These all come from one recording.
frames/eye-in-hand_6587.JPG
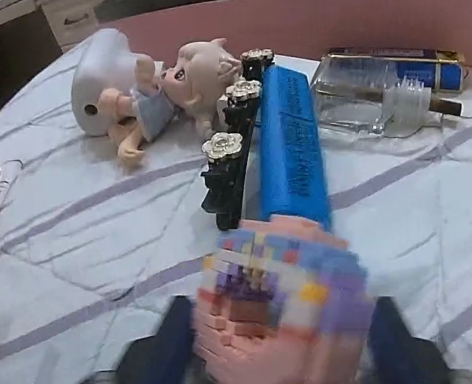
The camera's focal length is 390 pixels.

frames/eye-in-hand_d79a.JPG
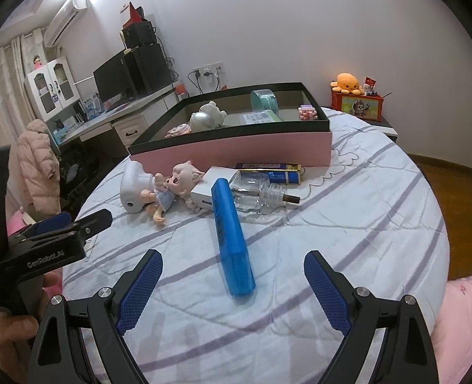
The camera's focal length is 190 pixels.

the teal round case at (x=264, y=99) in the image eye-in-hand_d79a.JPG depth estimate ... 32 centimeters
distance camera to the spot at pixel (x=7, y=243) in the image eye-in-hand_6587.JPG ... 18 centimeters
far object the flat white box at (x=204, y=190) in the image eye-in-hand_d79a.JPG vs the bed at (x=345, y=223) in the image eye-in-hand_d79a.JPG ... The flat white box
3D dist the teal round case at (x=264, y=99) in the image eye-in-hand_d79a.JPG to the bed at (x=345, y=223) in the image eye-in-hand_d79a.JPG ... 25 centimeters
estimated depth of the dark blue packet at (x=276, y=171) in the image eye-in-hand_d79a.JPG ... 21 centimeters
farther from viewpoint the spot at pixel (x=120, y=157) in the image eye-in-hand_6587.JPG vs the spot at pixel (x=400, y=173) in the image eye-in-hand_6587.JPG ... The spot at pixel (x=120, y=157) in the image eye-in-hand_6587.JPG
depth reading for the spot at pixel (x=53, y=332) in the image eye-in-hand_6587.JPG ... 14 centimeters
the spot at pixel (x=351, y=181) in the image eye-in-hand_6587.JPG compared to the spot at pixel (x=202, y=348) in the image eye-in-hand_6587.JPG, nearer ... The spot at pixel (x=202, y=348) in the image eye-in-hand_6587.JPG
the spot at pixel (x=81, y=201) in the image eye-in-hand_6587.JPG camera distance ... 19 centimeters
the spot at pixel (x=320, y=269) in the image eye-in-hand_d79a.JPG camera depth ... 9 centimeters
